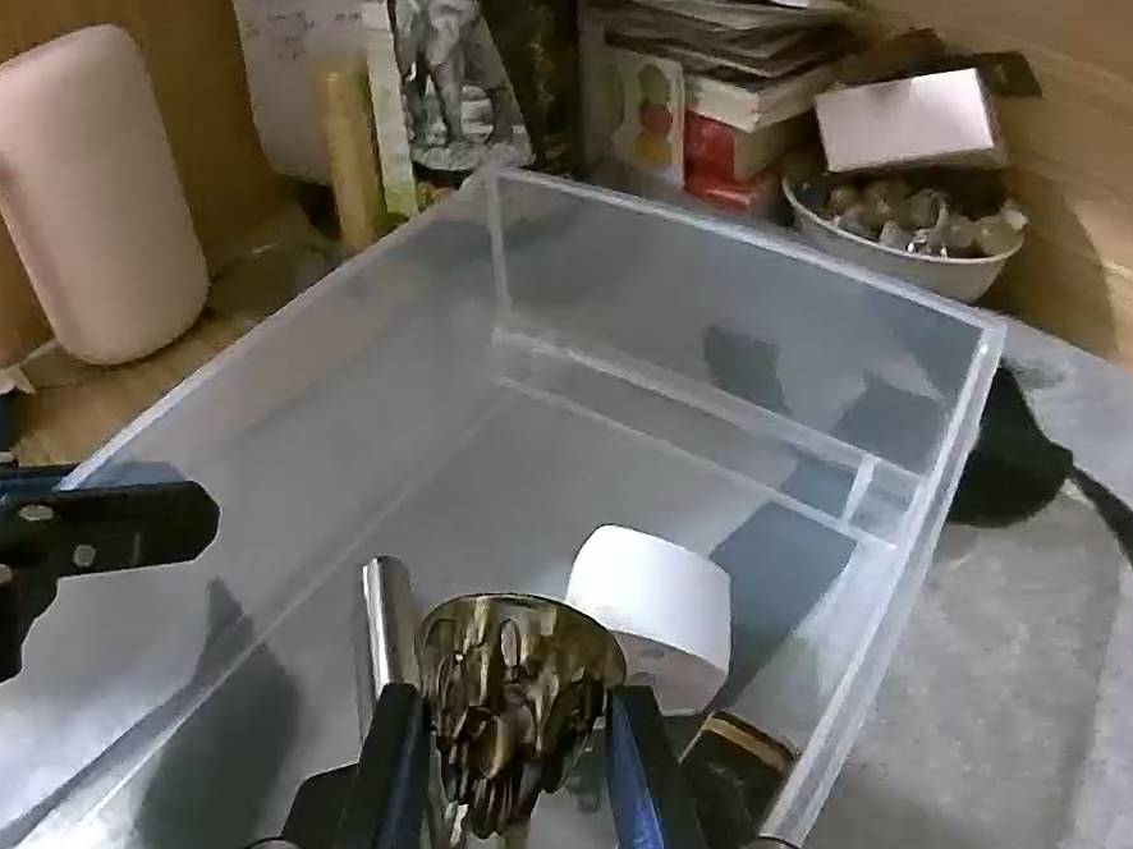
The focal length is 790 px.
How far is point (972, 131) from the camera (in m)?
0.23
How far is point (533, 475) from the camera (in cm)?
24.8
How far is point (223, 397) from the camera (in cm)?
18.1
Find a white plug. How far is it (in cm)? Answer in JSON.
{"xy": [654, 614], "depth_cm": 16.5}
